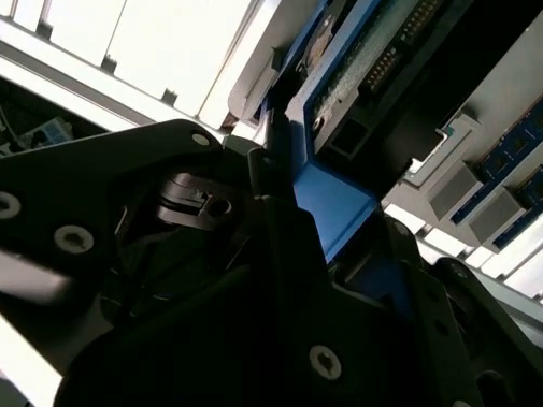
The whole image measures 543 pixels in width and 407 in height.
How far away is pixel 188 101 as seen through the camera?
0.262m

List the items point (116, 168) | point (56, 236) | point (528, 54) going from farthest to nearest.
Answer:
point (528, 54)
point (116, 168)
point (56, 236)

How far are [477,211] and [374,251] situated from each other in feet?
0.630

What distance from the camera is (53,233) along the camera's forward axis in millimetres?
68

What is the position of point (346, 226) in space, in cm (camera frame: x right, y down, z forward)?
(2.3, 0.7, 13.0)

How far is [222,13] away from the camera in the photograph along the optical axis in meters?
0.233

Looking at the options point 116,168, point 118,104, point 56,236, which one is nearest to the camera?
point 56,236

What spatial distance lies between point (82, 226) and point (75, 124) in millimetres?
1234

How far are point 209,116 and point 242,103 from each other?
0.028 metres

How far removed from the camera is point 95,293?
0.068m

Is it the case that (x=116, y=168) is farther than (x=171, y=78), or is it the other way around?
(x=171, y=78)

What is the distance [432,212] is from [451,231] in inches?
0.93

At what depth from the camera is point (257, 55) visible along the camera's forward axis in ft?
0.784

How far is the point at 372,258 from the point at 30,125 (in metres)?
1.283

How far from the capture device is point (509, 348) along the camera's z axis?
100 millimetres

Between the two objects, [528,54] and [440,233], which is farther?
[440,233]

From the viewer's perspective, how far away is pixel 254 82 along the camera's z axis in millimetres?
240

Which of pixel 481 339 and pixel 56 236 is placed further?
pixel 481 339

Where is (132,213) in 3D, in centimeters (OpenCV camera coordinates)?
(-3.2, 0.2, 9.8)

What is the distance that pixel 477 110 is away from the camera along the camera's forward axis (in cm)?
24.6

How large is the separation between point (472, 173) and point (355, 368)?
219mm

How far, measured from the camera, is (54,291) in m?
0.065

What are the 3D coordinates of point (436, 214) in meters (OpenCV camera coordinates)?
(0.105, 0.007, 0.270)
